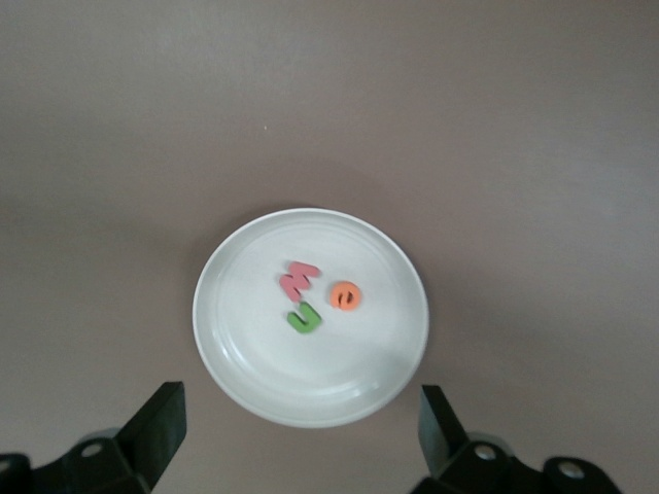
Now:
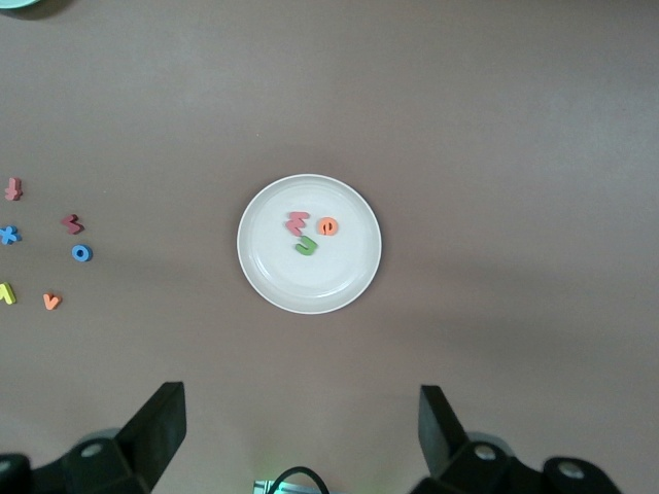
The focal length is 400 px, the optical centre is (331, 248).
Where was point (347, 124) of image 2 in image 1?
[410, 140]
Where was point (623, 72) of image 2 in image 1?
out of view
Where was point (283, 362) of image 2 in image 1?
[236, 478]
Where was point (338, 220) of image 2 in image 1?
[363, 290]
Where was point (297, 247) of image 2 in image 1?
[290, 318]
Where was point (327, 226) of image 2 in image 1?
[345, 297]
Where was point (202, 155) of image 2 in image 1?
[163, 145]
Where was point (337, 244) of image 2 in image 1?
[355, 324]
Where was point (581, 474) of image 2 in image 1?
on the gripper
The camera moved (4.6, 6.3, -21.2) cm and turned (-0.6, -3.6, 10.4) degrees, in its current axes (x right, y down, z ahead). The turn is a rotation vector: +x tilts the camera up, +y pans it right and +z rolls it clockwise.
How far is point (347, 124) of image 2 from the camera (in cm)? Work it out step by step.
In image 1: (410, 140)
Lens distortion: small
Without the rotation = (410, 140) rotated by (0.6, 3.6, -10.4) degrees = (415, 119)
Parallax in x = 415 - 347 = 68 px
Pixels from centre = 415 - 331 = 84 px
Depth = (focal length × move right - pixels from centre × move ahead) / parallax = (400 × 4.6 - 84 × (-21.2)) / 68 = (1840 - (-1780.8)) / 68 = 3620.8 / 68 = 53.2 cm
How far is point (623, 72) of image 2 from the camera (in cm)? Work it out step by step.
In image 1: out of view, so can't triangulate
Estimated depth ≈ 50.3 cm
